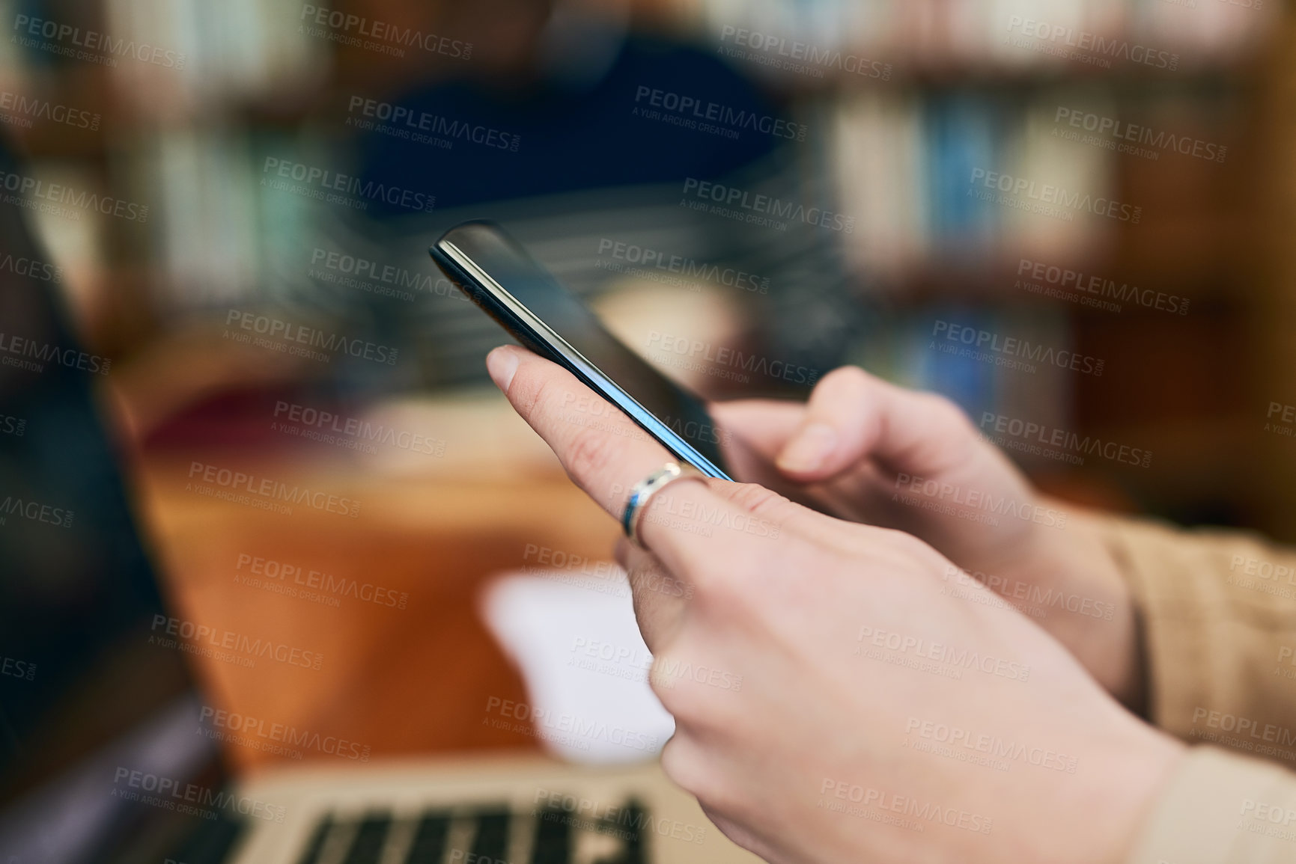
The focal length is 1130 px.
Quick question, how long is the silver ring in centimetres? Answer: 2.2cm
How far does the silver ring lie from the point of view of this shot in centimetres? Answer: 28.6cm
